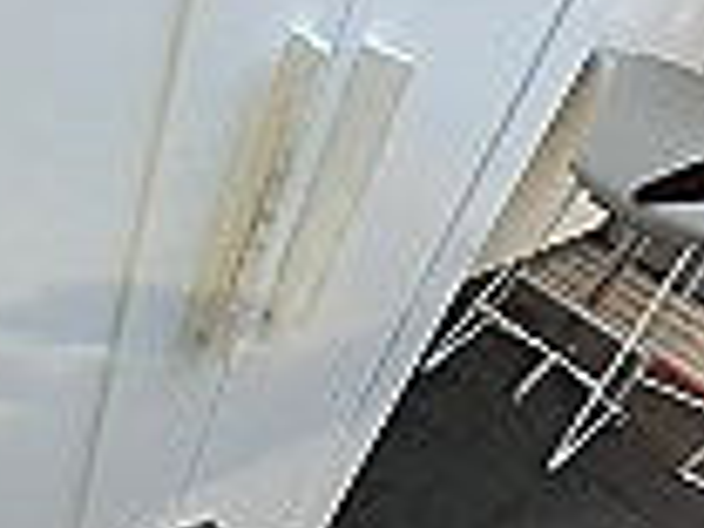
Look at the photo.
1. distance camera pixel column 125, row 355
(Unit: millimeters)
379
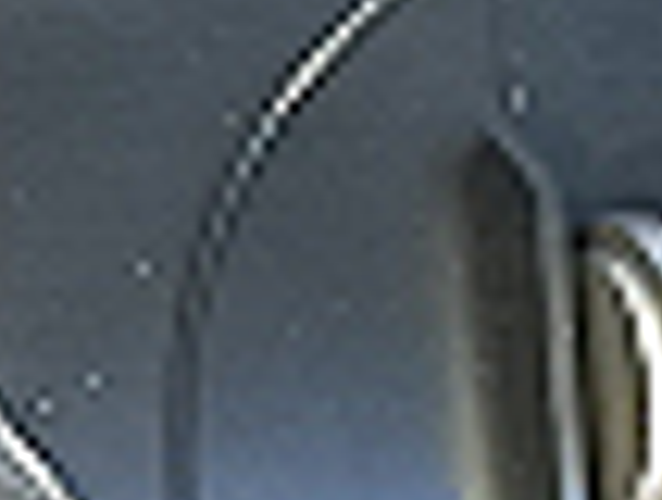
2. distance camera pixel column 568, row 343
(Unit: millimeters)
397
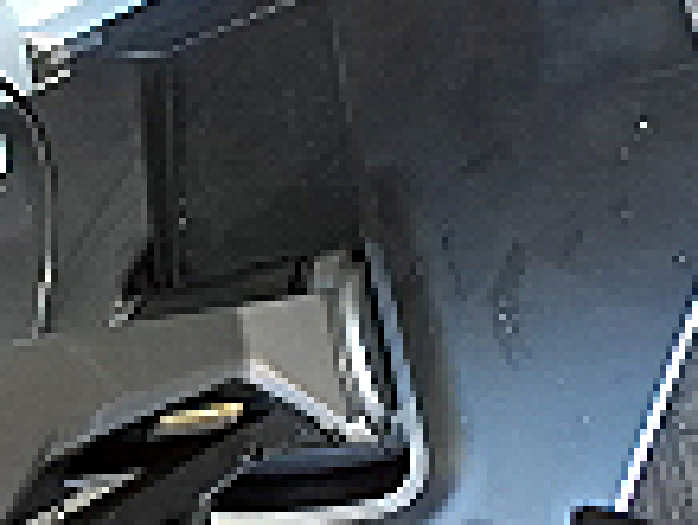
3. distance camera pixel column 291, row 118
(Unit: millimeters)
481
